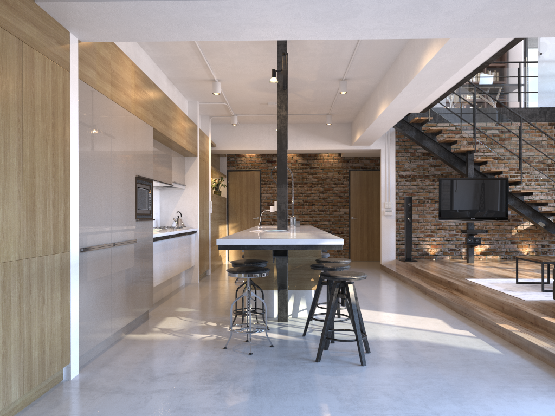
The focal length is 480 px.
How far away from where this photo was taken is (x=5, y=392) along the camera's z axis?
7.84 ft

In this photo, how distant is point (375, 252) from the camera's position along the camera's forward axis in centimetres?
1114

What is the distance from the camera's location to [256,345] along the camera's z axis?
3913 mm

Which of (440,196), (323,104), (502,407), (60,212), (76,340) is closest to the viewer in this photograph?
(502,407)

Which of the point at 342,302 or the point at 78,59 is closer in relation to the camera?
the point at 78,59

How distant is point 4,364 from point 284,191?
9.71 ft

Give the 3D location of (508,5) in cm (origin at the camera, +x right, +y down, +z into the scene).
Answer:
(131, -119, 273)

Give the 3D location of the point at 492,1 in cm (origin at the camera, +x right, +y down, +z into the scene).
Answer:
(120, -119, 268)

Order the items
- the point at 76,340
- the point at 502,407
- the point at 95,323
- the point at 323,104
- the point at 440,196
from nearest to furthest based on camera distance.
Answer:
the point at 502,407 < the point at 76,340 < the point at 95,323 < the point at 323,104 < the point at 440,196

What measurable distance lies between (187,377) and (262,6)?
92.2 inches

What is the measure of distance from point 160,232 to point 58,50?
3.06 meters

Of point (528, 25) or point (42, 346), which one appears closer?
point (42, 346)

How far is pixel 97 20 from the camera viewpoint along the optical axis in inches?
115

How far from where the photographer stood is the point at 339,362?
3459 mm

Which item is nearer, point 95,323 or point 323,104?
point 95,323

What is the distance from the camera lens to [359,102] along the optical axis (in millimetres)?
7652

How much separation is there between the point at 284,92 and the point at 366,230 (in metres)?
6.85

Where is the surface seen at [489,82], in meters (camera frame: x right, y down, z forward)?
(4.16, -2.62, 9.45)

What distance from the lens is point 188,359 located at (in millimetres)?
3534

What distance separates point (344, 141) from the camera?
30.9 feet

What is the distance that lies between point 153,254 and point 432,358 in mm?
3071

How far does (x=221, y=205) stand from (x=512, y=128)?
5.77 m

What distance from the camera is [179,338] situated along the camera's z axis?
164 inches
